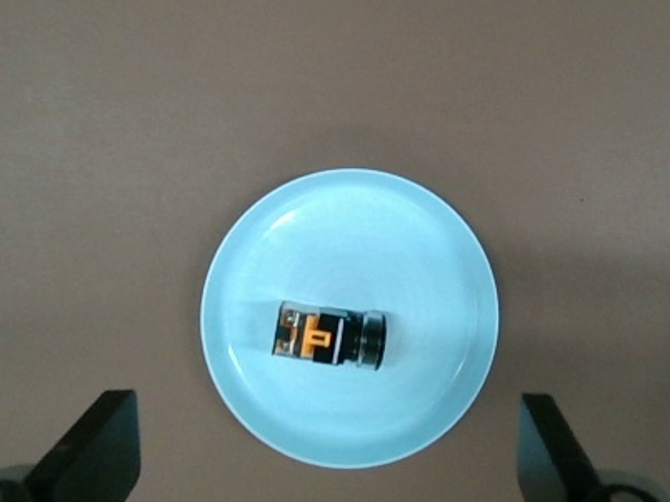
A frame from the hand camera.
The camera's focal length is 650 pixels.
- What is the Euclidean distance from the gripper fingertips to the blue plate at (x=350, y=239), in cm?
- About 25.7 centimeters.
